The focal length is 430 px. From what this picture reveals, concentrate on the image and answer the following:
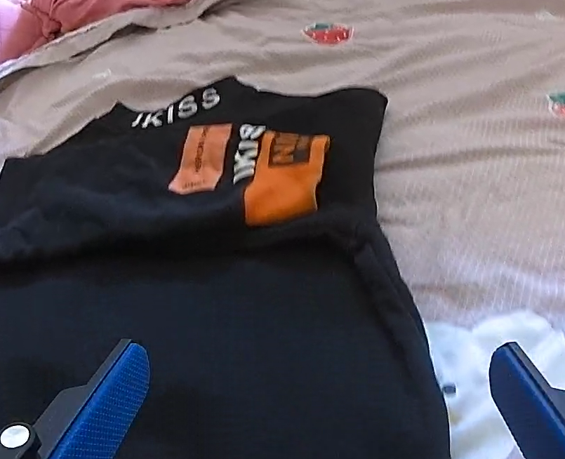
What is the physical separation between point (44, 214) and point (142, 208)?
0.10 m

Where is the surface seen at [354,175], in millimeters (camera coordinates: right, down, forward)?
(50, -38, 297)

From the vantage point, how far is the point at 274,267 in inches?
10.50

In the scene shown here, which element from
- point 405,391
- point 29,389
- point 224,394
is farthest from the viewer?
point 29,389

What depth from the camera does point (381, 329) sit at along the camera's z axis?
0.22 metres

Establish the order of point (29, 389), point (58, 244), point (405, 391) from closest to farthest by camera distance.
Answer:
point (405, 391), point (29, 389), point (58, 244)

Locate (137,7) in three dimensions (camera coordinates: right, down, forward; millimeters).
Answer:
(-232, -344, 581)

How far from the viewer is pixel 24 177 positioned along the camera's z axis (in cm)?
38.2

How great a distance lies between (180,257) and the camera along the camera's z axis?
28.8 cm

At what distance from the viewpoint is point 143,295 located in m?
0.27

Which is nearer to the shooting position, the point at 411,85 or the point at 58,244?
the point at 58,244

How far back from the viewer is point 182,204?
0.30 m

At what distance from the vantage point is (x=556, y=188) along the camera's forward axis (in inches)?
10.20

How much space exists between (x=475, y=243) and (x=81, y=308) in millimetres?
265

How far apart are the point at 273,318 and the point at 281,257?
44mm

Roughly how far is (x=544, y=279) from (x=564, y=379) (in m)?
0.07

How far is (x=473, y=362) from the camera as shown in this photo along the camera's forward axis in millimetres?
199

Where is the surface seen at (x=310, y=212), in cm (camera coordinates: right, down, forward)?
(1.8, -1.1, 28.0)

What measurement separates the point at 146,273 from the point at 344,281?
13.5 centimetres

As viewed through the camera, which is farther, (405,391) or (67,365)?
(67,365)

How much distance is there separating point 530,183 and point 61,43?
0.66 metres

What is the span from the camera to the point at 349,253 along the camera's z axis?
0.26 metres

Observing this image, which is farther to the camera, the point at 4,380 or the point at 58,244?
the point at 58,244
